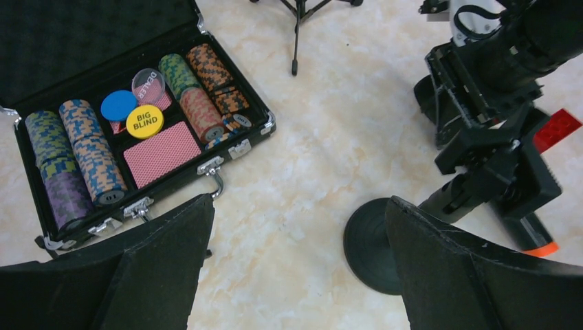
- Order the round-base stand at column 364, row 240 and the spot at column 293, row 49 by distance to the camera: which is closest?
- The round-base stand at column 364, row 240
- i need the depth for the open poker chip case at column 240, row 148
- Approx. 369mm
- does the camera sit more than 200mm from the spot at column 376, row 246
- Yep
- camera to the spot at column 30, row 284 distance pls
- Approx. 50mm
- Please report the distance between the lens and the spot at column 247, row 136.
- Approx. 373mm
